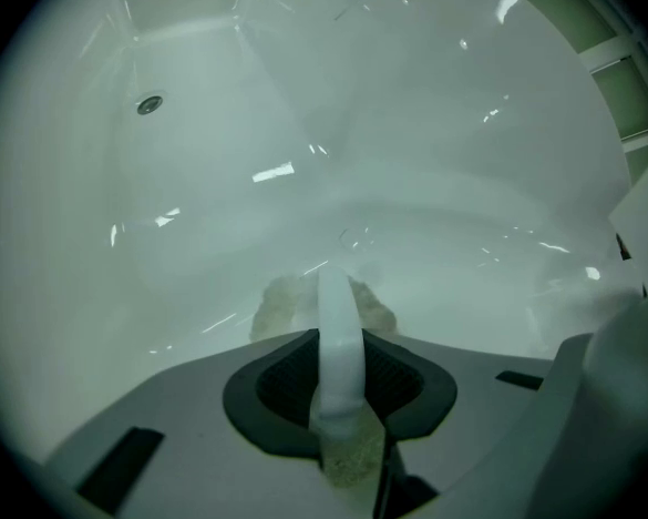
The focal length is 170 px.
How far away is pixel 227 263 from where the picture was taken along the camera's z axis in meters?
0.24

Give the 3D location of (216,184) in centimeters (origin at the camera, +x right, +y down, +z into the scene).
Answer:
(-18.6, -12.6, 24.7)

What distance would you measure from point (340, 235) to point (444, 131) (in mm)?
236

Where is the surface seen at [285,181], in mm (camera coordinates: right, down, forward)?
(-73, -144, 290)

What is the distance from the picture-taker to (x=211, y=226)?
0.24 metres

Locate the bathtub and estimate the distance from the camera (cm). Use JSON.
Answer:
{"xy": [421, 190], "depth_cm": 23.5}

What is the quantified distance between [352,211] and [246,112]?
31.6cm

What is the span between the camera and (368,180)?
28.5cm

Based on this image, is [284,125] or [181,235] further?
[284,125]

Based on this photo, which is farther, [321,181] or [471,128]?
[321,181]

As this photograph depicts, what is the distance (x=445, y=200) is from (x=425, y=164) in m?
0.06

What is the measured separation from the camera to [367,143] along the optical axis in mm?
256

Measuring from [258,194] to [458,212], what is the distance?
332 mm

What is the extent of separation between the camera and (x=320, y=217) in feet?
0.99

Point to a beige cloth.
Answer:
(275, 309)

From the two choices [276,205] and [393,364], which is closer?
[393,364]

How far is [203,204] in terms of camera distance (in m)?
0.24

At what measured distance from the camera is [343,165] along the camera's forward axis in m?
0.30

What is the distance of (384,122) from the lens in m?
0.22
